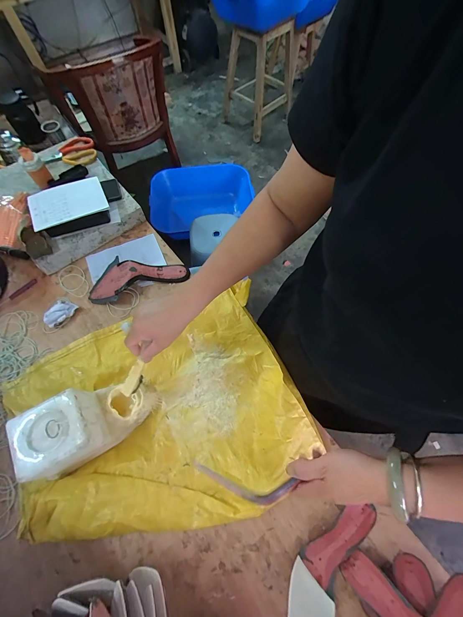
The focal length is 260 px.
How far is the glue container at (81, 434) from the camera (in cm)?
48.2
